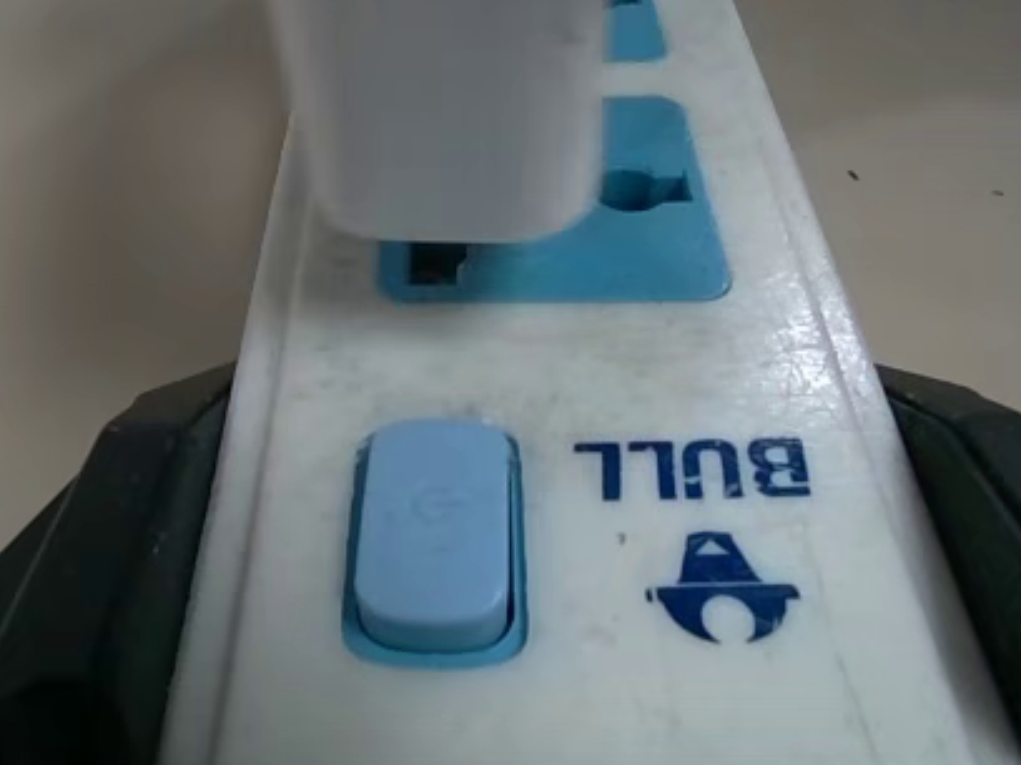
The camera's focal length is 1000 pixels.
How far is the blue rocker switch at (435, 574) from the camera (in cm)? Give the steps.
True size ≈ 1.8 cm
Opposite edges: (435, 420), (435, 665)
Size in the image = 665 - 420 = 245 px
Distance from the camera = focal length * true size / size in the image = 1000 * 1.8 / 245 = 7.3 cm
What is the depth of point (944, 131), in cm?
16.4
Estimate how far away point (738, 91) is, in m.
0.112
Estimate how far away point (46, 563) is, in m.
0.066
